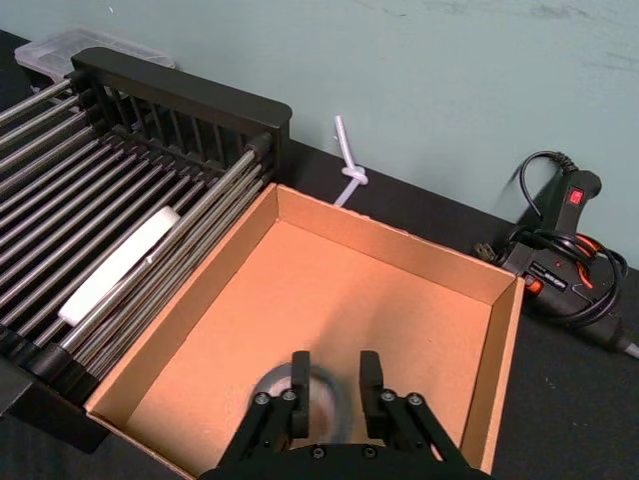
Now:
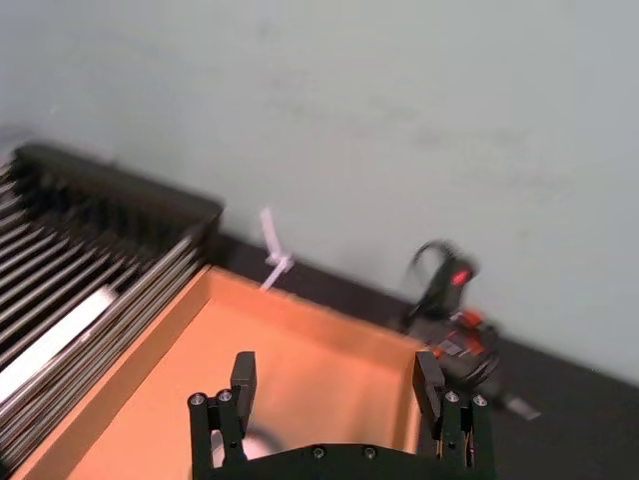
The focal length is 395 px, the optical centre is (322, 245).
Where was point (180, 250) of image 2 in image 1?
[244, 165]
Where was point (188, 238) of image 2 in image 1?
[252, 152]
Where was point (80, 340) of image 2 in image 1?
[146, 261]
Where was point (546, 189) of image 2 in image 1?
out of view
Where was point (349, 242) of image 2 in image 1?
[435, 153]
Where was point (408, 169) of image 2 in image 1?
[519, 56]
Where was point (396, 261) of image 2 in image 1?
[491, 175]
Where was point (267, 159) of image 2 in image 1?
[339, 54]
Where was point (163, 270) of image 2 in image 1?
[227, 187]
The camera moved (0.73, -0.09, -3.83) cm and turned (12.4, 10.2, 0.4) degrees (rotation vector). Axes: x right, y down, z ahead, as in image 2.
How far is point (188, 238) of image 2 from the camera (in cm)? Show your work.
In image 1: (252, 152)
Lens distortion: small
With the camera's turn undone = (252, 152) rotated by (-12.4, -10.2, -0.4) degrees = (179, 238)
Disparity in x = 179 − 188 = -9 px, too small to triangulate
Estimated depth ≈ 31.8 cm
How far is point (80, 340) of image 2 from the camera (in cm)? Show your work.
In image 1: (146, 261)
Lens distortion: small
With the camera's turn undone = (146, 261) rotated by (-12.4, -10.2, -0.4) degrees = (45, 357)
Disparity in x = 45 − 80 = -35 px
Pixels from centre = 45 − 322 = -277 px
Depth = (focal length × move right − pixels from centre × move ahead) ÷ disparity = (395 × 0.73 − (-277) × (-3.83)) ÷ (-35) = (288.35 − 1060.91) ÷ (-35) = -772.56 ÷ (-35) = 22.1 cm
